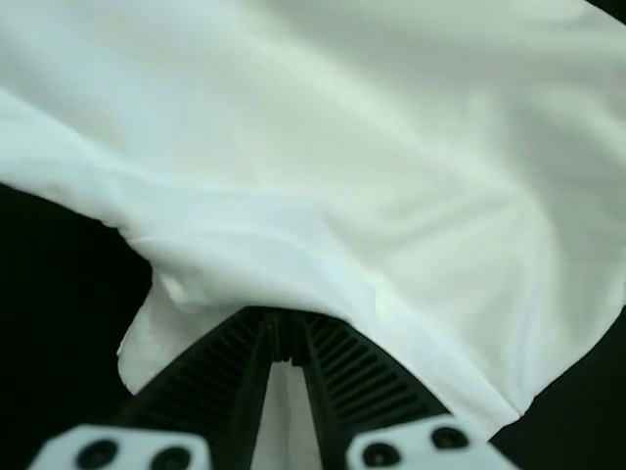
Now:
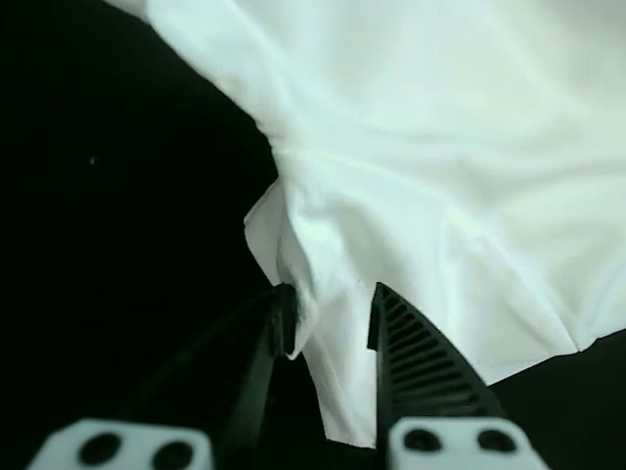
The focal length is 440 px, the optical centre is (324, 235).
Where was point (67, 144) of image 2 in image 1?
out of view
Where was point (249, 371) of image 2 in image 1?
on the gripper
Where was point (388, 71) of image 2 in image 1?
[244, 158]
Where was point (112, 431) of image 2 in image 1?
on the gripper
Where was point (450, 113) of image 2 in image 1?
[319, 186]
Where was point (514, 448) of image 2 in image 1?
on the gripper
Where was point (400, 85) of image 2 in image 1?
[260, 169]
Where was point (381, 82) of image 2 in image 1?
[239, 169]
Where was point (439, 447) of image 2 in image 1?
on the gripper
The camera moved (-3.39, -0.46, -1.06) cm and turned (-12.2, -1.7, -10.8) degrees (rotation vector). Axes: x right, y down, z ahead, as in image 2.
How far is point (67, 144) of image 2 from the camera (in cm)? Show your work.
Same point in image 1: out of view, so can't triangulate
Depth by eye ≈ 15.3 cm
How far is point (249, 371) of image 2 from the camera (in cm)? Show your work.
Same point in image 1: it moves with the camera, so can't triangulate
Depth by eye ≈ 9.5 cm
